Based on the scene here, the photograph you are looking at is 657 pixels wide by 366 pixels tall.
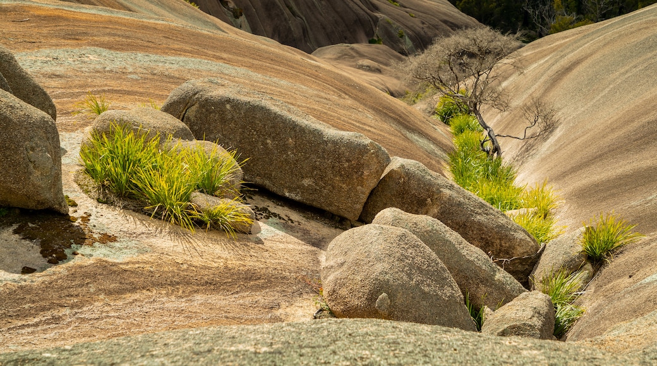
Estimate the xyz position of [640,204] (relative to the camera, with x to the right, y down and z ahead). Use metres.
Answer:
(4.17, 0.28, 7.05)

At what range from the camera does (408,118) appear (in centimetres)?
1570

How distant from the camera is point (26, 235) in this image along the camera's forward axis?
4387 mm

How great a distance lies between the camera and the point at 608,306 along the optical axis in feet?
16.4

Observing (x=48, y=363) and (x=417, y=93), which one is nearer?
(x=48, y=363)

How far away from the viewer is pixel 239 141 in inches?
289

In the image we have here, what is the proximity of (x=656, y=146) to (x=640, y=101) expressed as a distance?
2.42 m

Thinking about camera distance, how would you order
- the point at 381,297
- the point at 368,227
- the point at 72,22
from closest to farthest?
the point at 381,297
the point at 368,227
the point at 72,22

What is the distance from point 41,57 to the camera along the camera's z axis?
9.44 meters

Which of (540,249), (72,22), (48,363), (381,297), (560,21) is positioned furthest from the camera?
(560,21)

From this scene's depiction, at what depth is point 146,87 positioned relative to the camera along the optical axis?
375 inches

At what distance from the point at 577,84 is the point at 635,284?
439 inches

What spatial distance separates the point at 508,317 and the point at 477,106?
13.9 m

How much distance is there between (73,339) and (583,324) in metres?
4.36

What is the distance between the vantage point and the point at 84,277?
4152 mm

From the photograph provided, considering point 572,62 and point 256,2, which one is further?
point 256,2

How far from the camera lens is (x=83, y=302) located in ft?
12.8

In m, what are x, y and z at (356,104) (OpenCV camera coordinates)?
(0.74, -2.06, 13.81)

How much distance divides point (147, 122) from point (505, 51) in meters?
14.0

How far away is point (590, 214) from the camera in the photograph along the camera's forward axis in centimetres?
805

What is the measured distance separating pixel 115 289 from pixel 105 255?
1.63 feet

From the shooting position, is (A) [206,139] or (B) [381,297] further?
(A) [206,139]

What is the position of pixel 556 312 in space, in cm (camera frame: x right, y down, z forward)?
(235, 133, 545)
